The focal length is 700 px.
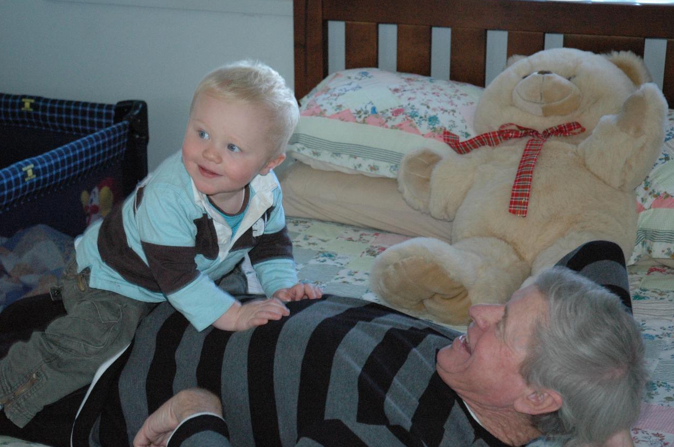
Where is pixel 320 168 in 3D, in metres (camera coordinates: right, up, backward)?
(-0.05, 0.17, -2.19)

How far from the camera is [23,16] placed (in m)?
3.10

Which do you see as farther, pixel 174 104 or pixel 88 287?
pixel 174 104

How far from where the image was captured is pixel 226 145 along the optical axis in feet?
4.03

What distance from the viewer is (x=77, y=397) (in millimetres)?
1305

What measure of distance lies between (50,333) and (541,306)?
2.84ft

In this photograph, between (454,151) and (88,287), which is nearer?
(88,287)

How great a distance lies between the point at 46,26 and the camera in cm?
308

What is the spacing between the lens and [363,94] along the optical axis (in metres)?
2.16

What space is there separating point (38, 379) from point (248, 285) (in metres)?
0.60

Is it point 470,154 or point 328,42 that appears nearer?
point 470,154

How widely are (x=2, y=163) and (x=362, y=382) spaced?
7.76 feet

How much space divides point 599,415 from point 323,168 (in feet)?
4.42

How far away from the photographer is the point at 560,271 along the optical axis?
1.08m

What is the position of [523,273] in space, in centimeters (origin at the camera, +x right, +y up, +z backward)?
(44, -12, -167)

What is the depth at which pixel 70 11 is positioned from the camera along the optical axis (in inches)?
119

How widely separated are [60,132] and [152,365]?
179 cm

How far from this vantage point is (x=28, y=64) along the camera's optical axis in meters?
3.17

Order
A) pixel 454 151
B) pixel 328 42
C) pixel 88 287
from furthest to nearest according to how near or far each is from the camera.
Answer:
pixel 328 42, pixel 454 151, pixel 88 287

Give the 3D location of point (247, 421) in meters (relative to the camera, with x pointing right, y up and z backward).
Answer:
(-0.15, -0.33, -1.17)

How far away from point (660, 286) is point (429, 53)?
106 cm

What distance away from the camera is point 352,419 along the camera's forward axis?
1.06 metres

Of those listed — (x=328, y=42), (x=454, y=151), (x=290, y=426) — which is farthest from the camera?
(x=328, y=42)
